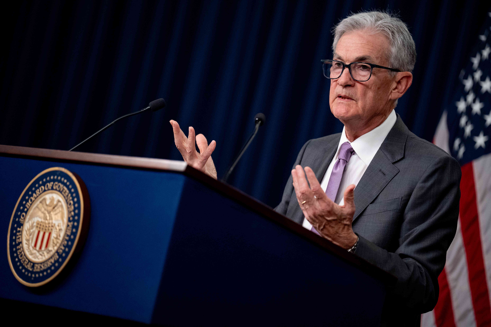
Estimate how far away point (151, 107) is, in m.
6.450
